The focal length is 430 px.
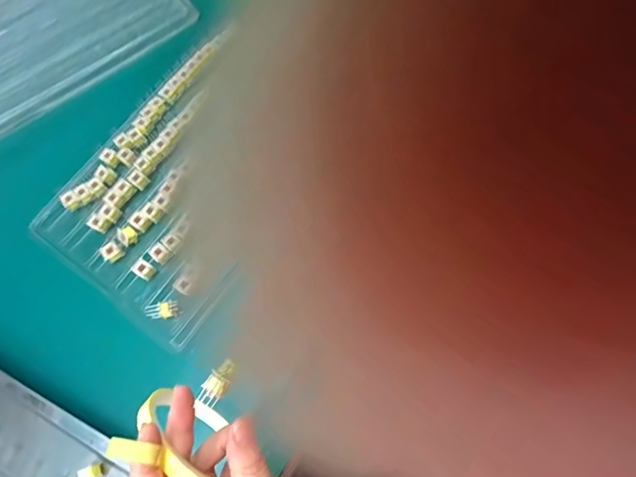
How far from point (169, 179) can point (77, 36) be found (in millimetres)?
250

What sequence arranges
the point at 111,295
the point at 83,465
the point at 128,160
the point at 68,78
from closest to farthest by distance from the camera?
1. the point at 83,465
2. the point at 111,295
3. the point at 128,160
4. the point at 68,78

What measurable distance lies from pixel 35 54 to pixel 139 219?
27.2 centimetres

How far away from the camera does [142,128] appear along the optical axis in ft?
1.48

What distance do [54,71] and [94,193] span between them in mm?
186

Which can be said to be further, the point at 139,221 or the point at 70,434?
the point at 139,221

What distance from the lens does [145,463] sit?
0.746ft

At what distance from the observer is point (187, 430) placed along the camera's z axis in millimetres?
252

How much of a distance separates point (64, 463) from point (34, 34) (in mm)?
475

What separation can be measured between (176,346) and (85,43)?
0.39 m

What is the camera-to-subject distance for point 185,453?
9.73 inches

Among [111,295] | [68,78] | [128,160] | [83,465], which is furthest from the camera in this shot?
[68,78]

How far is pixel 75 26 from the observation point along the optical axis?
1.717 feet

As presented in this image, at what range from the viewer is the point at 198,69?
477 millimetres

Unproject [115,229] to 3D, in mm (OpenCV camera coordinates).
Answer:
(-194, -9, 413)

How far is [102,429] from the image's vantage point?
345 millimetres

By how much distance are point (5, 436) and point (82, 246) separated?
0.565ft

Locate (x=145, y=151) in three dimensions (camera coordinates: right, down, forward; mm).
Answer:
(-174, -88, 437)

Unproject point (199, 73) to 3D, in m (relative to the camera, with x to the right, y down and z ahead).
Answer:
(-0.132, -0.184, 0.481)

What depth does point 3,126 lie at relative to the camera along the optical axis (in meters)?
0.48

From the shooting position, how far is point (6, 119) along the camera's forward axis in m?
0.48

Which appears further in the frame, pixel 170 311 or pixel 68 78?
pixel 68 78

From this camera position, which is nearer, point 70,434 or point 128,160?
point 70,434
